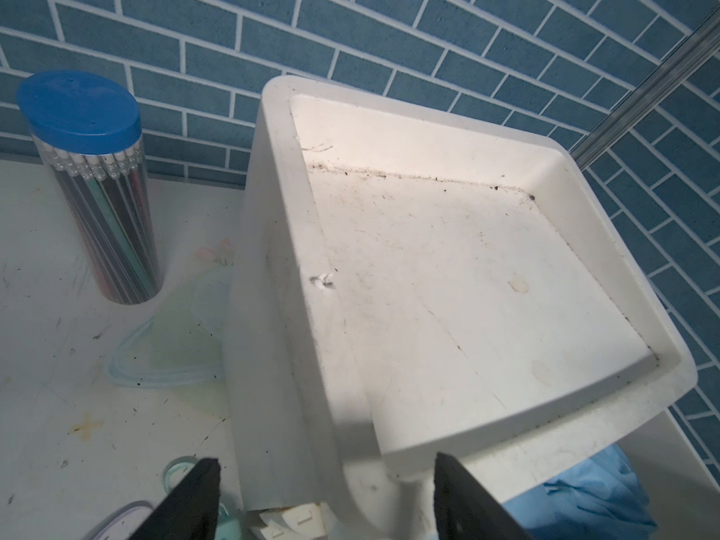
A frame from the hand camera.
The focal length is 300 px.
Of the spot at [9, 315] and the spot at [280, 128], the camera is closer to the spot at [280, 128].
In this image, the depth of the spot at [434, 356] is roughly 0.150 m.
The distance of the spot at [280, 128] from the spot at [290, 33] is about 0.317 m.
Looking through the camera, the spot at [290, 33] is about 0.374 m away.
